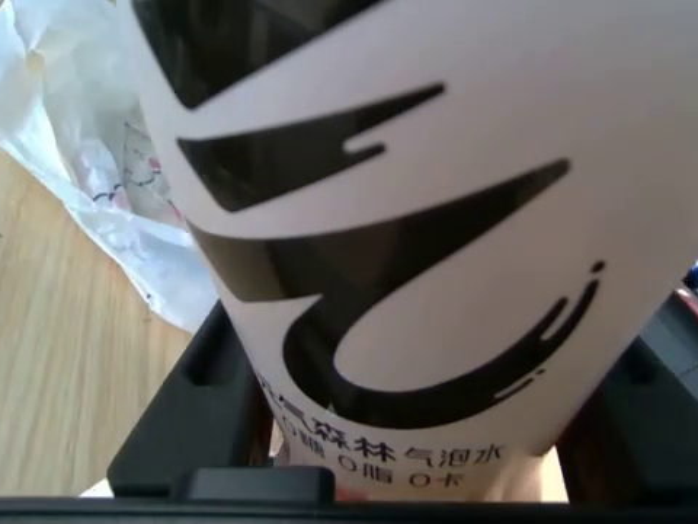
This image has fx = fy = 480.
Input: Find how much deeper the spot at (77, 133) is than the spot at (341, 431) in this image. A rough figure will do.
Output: 23 centimeters.
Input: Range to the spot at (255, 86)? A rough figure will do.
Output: 4 centimeters.
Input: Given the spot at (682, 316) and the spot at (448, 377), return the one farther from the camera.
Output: The spot at (682, 316).
